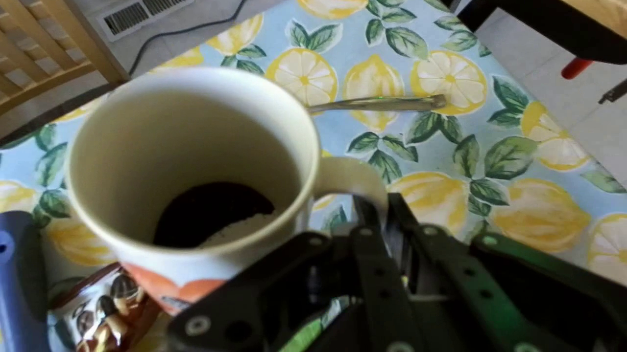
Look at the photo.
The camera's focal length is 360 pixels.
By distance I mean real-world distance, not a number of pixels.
Point (310, 52) lies at a distance from point (176, 332) of about 0.334m.
Looking at point (57, 287) and point (176, 332), what sits nearer the lens is point (176, 332).
Point (466, 270) appears at a camera distance of 0.099m.
The distance from the camera to point (310, 52) minus the distance to point (391, 316) comes out to 0.293m.
The camera sees point (43, 79) at a depth of 0.642m.
